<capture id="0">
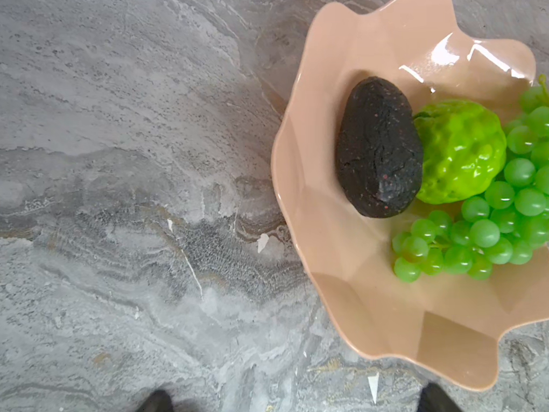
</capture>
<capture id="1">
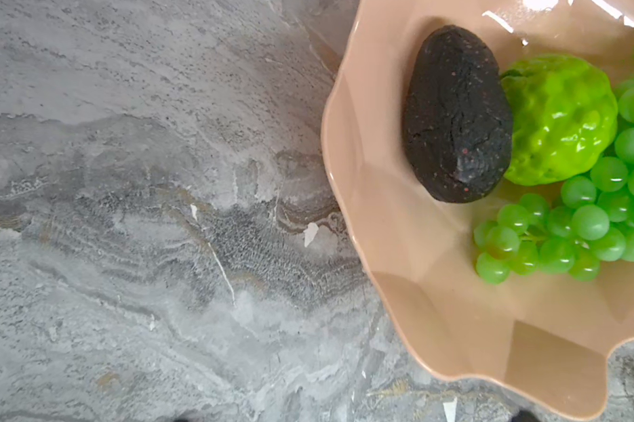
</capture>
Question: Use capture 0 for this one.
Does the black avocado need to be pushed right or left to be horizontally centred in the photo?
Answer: left

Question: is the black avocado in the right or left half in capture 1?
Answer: right

